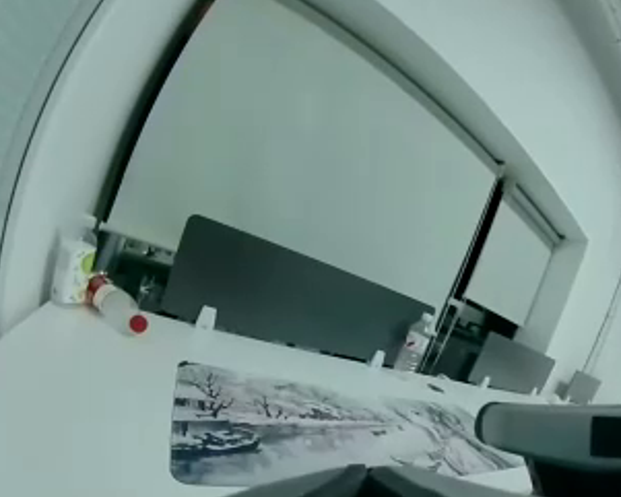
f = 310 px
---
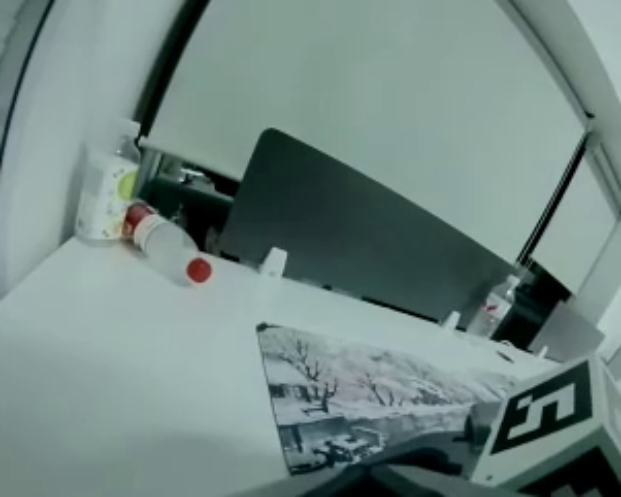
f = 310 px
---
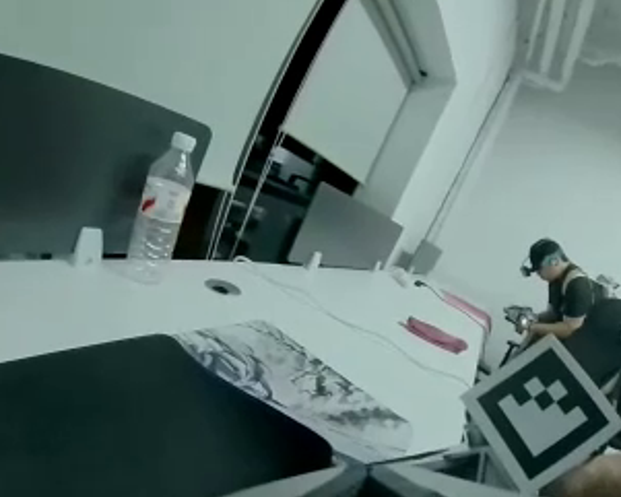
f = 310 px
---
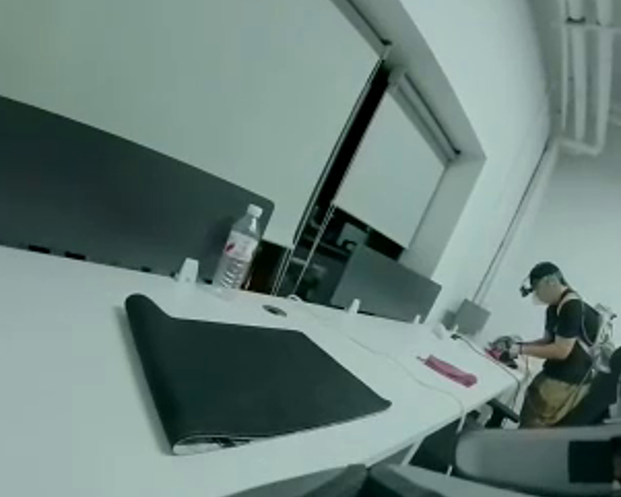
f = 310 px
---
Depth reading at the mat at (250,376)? 0.420 metres.
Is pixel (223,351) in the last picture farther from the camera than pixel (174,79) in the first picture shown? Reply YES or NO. NO.
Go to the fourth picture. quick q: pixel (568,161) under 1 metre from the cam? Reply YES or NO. NO.
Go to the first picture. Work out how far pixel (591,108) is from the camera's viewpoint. 1.363 metres.
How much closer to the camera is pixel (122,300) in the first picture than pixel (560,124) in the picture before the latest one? 1.528 metres.
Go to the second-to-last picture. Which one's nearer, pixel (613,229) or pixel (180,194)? Pixel (180,194).
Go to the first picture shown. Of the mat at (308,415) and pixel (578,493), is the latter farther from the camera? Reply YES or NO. NO.
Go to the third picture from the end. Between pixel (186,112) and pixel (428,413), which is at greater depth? Pixel (186,112).
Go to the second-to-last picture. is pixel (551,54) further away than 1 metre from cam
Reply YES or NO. YES.
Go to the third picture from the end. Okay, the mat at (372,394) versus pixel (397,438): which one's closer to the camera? Pixel (397,438).
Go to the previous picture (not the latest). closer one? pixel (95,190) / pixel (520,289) Pixel (95,190).
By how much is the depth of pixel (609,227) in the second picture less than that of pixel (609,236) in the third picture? 0.496 metres.
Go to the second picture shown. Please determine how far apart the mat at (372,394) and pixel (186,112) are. 0.640 metres.
